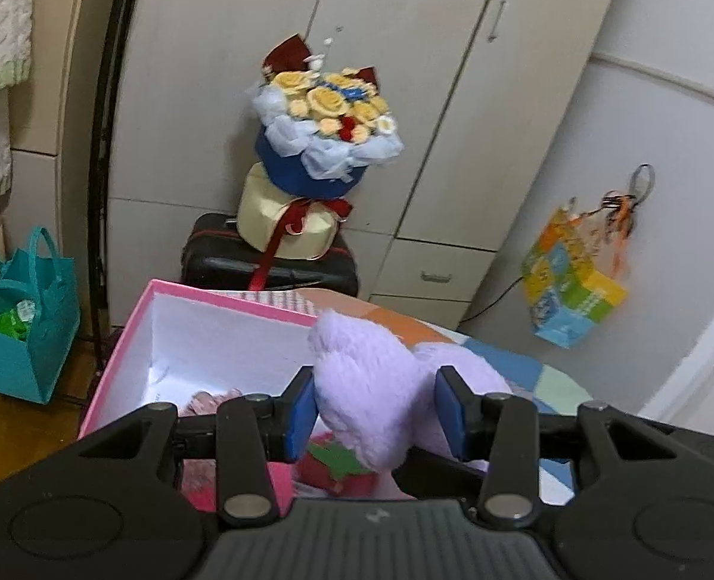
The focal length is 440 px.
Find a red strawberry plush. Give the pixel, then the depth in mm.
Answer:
(337, 464), 315 mm

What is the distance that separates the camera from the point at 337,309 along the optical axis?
572 mm

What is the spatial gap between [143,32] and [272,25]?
0.848ft

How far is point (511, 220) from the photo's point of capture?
121.9 centimetres

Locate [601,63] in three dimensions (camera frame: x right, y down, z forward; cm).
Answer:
(65.3, -60.6, 95.2)

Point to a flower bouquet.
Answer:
(325, 127)

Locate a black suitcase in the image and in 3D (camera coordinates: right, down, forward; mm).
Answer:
(269, 264), at (-163, -47, 813)

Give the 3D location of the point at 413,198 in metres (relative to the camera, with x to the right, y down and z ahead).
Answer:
(0.141, -0.228, 1.087)

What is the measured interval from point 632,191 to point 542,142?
31.8cm

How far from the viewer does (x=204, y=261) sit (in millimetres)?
809

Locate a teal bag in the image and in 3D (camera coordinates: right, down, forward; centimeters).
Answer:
(21, 318), at (-70.6, 6.6, 73.9)

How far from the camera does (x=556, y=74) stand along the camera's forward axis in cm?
95.8

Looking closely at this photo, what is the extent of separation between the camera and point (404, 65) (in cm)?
86.8

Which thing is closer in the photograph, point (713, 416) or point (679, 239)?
point (679, 239)

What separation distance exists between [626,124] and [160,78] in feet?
3.428

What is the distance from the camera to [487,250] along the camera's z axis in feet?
4.149

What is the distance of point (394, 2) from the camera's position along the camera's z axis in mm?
774

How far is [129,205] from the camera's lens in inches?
35.42

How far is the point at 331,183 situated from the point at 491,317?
2.586 feet

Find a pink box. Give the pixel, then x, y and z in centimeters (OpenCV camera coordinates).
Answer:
(203, 323), at (-12.2, 2.7, 33.8)

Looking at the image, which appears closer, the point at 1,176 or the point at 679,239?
the point at 679,239

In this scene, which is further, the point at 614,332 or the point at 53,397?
the point at 53,397

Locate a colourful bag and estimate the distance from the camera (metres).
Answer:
(572, 276), 0.840 metres
